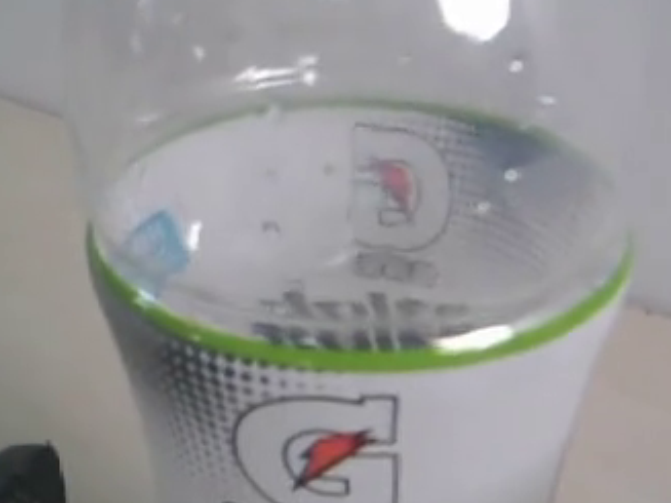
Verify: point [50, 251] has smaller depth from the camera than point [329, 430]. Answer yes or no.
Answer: No
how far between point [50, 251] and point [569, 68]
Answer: 0.217 m
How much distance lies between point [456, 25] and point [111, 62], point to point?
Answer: 0.196 m
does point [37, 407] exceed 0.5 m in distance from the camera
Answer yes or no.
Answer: No
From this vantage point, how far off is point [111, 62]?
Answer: 0.482 m
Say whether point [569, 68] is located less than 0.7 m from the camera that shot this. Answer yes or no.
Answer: Yes
